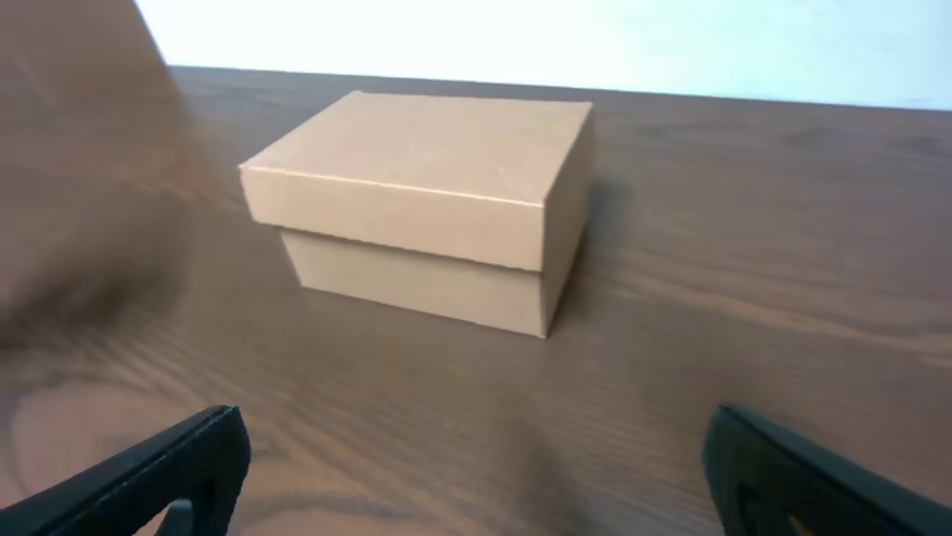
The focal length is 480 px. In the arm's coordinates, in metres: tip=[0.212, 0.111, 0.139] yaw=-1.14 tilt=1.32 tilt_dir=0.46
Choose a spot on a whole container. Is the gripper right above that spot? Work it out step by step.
Whole container: pixel (432, 194)
Where the gripper would land: below the picture
Offset right in the picture ≈ -0.027 m
Offset up in the picture ≈ 0.171 m
Picture right, in the arm's axes = (cos(yaw), sin(yaw)) = (cos(-1.14), sin(-1.14)) = (0.418, -0.909)
Picture up, in the arm's axes = (-sin(yaw), cos(yaw)) = (0.909, 0.418)
Move = offset right × picture right + offset up × picture up = -0.027 × (0.418, -0.909) + 0.171 × (0.909, 0.418) = (0.144, 0.096) m
New position = tip + move = (0.212, 0.111) + (0.144, 0.096) = (0.356, 0.207) m
Length of the move = √(0.144² + 0.096²) = 0.173 m
Lined up (within 0.02 m)? 0.173 ≥ 0.02, so no
